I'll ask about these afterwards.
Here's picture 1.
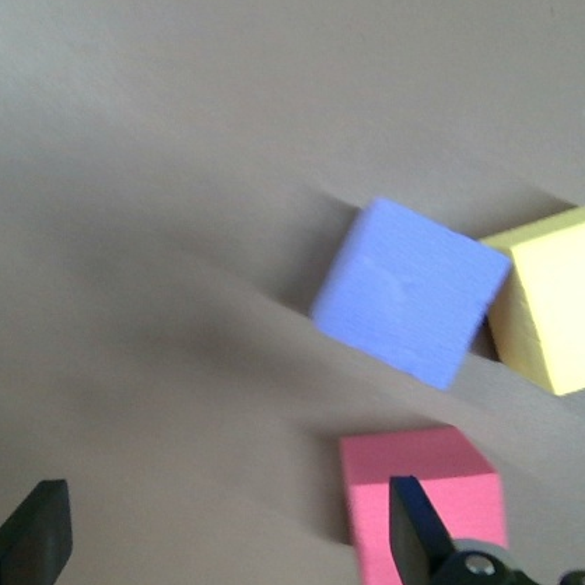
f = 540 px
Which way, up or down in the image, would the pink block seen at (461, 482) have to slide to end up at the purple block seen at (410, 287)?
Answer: up
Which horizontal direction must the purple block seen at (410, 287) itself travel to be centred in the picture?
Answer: left
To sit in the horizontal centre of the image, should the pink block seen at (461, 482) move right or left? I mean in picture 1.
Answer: left
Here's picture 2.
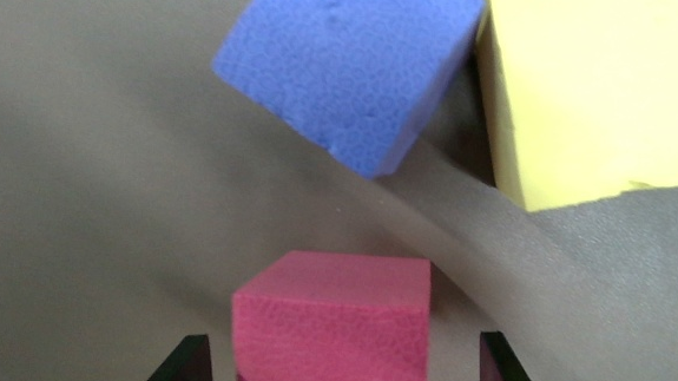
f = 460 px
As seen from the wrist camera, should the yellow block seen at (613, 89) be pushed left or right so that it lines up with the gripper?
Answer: left
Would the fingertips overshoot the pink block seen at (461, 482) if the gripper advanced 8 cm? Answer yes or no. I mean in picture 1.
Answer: yes
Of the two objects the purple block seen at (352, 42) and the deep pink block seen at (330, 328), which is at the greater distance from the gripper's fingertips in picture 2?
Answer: the purple block
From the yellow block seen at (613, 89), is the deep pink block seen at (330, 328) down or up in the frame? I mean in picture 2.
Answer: down
